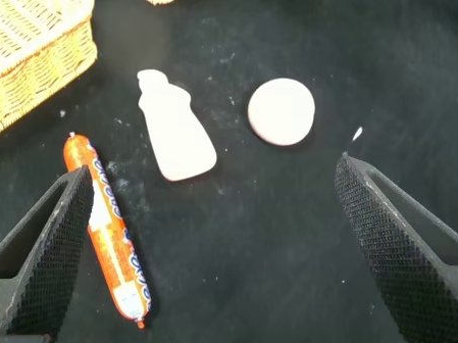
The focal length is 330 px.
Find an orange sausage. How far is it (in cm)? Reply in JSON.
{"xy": [106, 229], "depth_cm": 26.6}
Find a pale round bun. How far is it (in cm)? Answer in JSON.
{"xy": [281, 105], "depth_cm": 33.0}
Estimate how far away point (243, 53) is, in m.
0.389
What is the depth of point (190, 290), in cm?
28.1
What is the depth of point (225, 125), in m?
0.348
